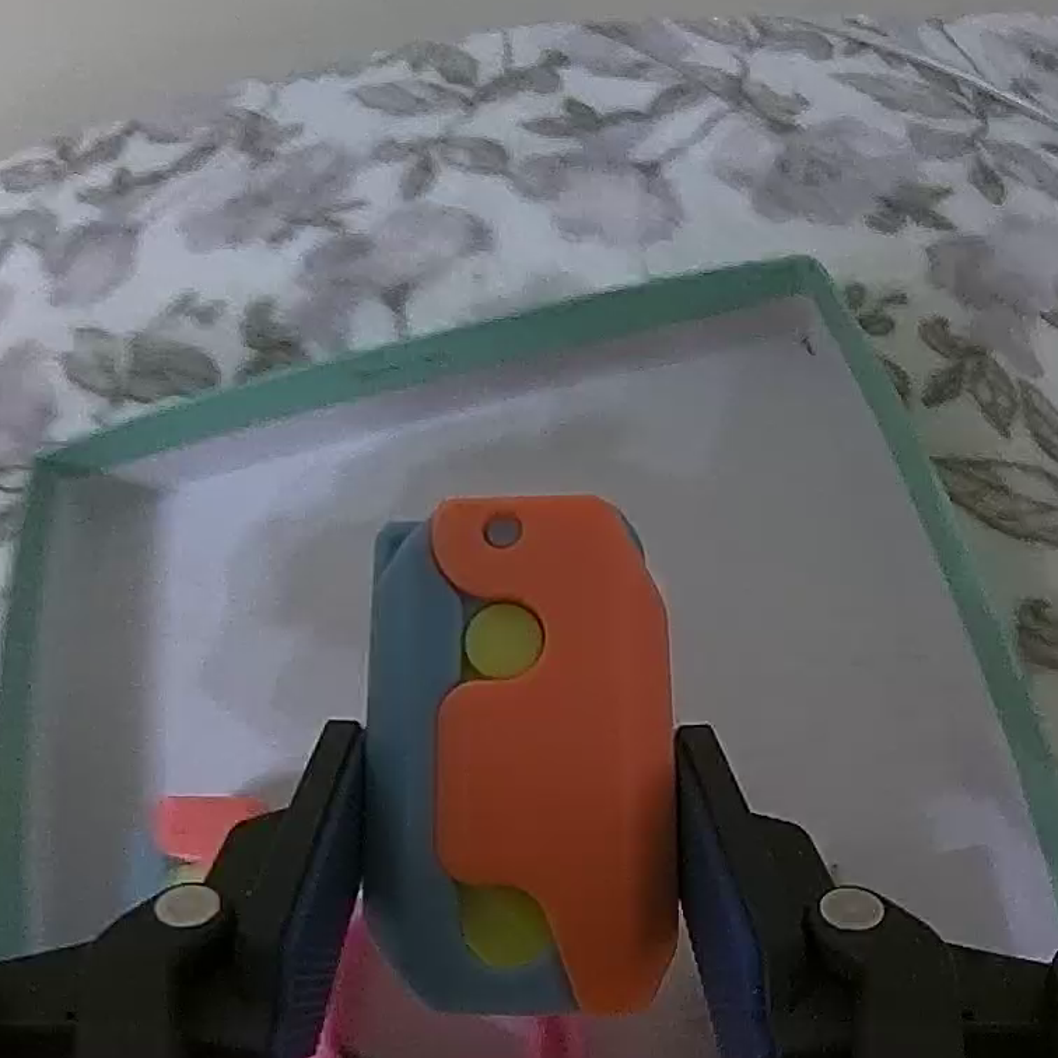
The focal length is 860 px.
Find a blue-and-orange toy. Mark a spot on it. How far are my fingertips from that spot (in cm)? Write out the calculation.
Where the fingertips would meet: at (515, 756), depth: about 12.9 cm
Blue-and-orange toy: at (519, 887), depth: about 9.8 cm
Forward = object depth - fingertip depth = 9.8 - 12.9 = -3.1 cm
Right of the fingertips: about 0.0 cm
Down from the fingertips: about 0.8 cm
Straight-line distance = sqrt(forward^2 + right^2 + down^2) = sqrt((-3.1)^2 + 0.0^2 + 0.8^2) = 3.2 cm
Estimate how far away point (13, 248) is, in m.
0.348
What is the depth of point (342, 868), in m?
0.096
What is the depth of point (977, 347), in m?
0.228
